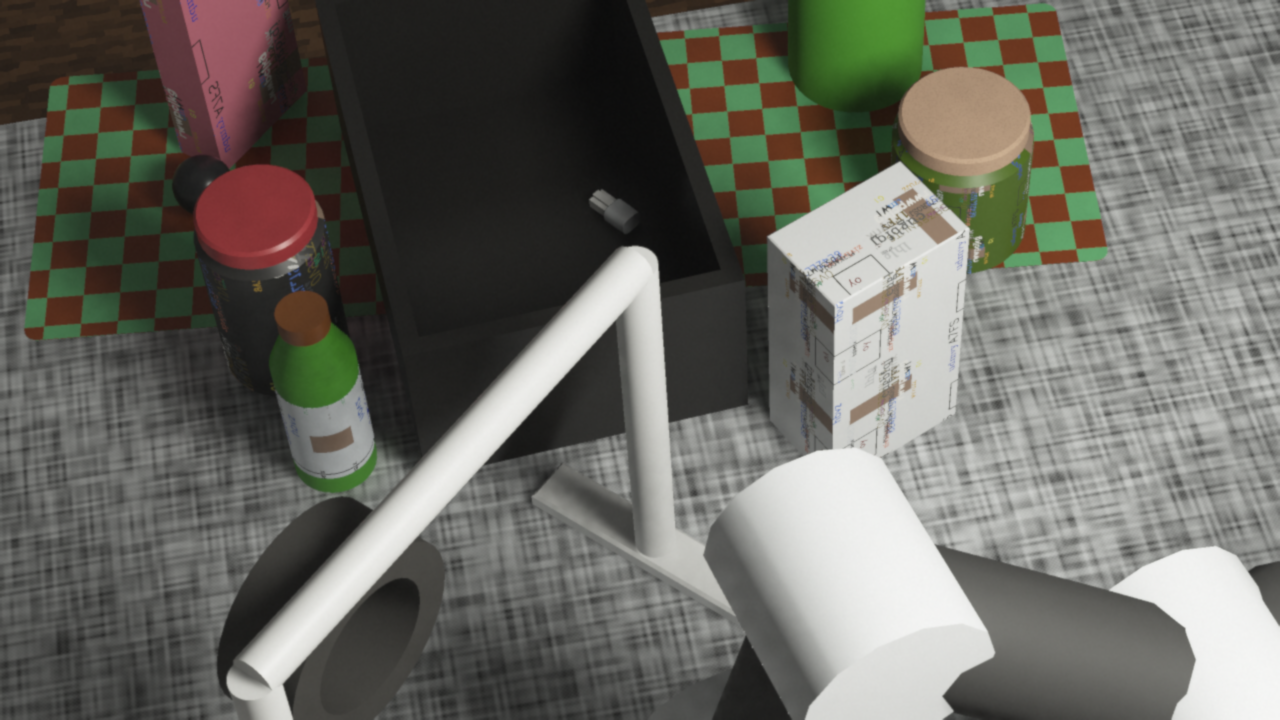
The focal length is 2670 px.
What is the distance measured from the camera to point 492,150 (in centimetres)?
175.5

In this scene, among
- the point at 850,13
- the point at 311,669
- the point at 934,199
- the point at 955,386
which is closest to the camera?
the point at 311,669

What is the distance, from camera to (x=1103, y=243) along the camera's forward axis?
1.69 m

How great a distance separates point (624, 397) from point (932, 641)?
31.7cm

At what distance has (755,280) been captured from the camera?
168.1 centimetres

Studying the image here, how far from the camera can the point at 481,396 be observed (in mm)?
1294

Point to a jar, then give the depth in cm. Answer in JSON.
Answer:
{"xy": [261, 261], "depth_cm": 153.9}

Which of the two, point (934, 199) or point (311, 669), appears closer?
point (311, 669)

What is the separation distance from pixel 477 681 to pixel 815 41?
0.49 metres

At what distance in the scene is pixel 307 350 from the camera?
1.50 meters

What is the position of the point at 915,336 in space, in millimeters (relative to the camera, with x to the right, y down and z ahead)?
(157, -13, 1519)

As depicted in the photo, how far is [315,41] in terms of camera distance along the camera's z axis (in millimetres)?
2939

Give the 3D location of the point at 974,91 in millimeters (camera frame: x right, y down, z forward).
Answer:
(204, -164, 1625)

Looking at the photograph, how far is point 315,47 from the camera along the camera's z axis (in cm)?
293.3

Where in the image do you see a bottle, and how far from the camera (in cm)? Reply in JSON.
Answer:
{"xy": [321, 396], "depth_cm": 152.3}

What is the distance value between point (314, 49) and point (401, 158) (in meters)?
1.21

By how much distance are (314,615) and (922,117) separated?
57.1 centimetres

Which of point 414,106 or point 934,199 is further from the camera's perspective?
point 414,106

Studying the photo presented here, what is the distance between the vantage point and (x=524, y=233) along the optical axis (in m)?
1.71
